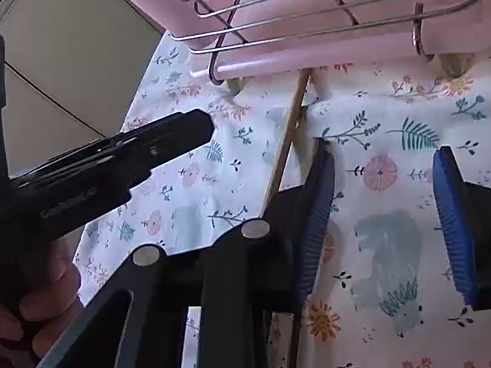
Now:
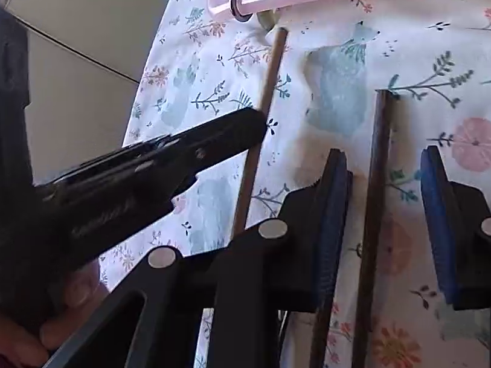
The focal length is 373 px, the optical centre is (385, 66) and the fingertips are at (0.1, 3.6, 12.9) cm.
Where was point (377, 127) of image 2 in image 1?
[314, 163]
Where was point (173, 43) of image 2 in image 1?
[154, 99]
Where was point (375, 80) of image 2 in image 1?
[313, 131]
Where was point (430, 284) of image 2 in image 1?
[348, 270]
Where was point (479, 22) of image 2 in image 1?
[387, 91]
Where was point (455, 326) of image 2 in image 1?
[365, 299]
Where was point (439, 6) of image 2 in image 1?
[360, 80]
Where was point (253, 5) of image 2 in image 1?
[226, 73]
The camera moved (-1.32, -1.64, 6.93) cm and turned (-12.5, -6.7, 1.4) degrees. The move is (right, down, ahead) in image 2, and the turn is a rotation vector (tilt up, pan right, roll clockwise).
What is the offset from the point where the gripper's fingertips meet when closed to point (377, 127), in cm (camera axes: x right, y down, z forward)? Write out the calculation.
Match in image 1: (314, 163)
Lens distortion: small
Corrected for the turn = (314, 163) rotated by (12.5, 6.7, -1.4) degrees = (361, 80)
Shift in y = 80 - 127 = -47 px
Pixels from centre = 80 - 66 = 14 px
Depth = (focal length * move down - pixels from centre * move ahead) / shift = (373 * (-1.64) - 14 * 6.93) / (-47) = (-611.72 - 97.02) / (-47) = -708.74 / (-47) = 15.1 cm
Right of the camera = (x - centre x) * depth / focal length = (377 - 385) * 15.1 / 373 = -0.3 cm
Down from the camera = (y - centre y) * depth / focal length = (127 - 66) * 15.1 / 373 = 2.5 cm
From the fingertips = (right, down, depth) - fingertips = (-0.3, 2.5, 15.1) - (0.1, 3.6, 12.9) = (-0.4, -1.1, 2.2) cm
Between the fingers? no
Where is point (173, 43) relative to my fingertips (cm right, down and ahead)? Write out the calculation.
Match in image 1: (154, 99)
Lens distortion: too large to triangulate
Depth ~ 30.0 cm
Right of the camera ~ -19.3 cm
Down from the camera ~ -2.1 cm
From the fingertips = (right, down, depth) - fingertips = (-19.3, -2.1, 30.0) - (0.1, 3.6, 12.9) = (-19.4, -5.7, 17.1) cm
Between the fingers? no
